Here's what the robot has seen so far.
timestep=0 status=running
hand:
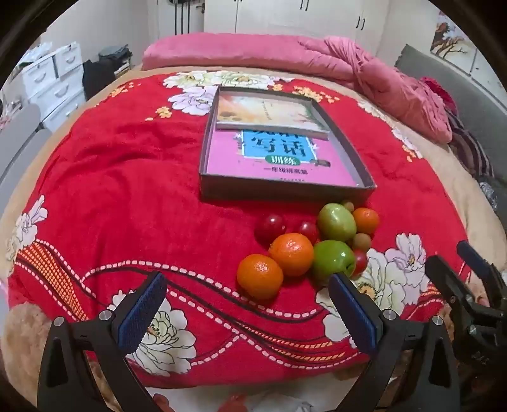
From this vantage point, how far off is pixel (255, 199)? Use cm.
22.4 cm
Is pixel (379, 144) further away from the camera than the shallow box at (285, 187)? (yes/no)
Yes
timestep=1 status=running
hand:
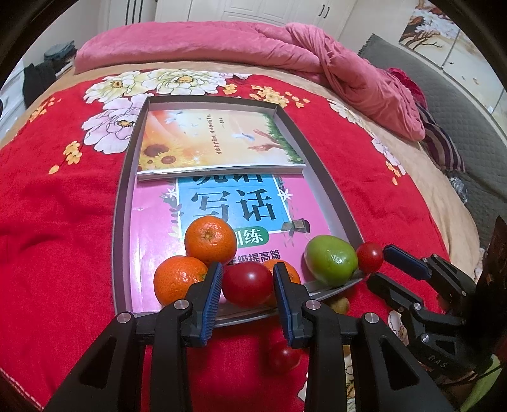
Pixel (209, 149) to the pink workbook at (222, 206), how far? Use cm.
7.6 cm
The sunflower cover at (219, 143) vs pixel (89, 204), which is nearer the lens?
Pixel (89, 204)
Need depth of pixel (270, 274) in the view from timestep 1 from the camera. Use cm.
11.5 cm
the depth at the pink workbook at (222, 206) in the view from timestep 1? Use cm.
19.2 cm
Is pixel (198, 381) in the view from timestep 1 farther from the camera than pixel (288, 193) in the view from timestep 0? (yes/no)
No
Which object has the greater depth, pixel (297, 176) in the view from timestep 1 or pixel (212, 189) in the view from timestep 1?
Pixel (297, 176) in the view from timestep 1
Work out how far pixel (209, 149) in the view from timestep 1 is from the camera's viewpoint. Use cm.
21.9 cm
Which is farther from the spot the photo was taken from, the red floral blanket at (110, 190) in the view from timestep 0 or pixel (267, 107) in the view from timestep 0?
Pixel (267, 107) in the view from timestep 0
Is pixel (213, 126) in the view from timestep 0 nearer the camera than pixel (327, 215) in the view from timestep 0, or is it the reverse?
Pixel (327, 215) in the view from timestep 0
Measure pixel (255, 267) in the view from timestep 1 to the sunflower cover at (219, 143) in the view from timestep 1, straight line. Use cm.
17.6 cm
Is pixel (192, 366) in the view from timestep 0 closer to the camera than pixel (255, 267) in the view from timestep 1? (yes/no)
No
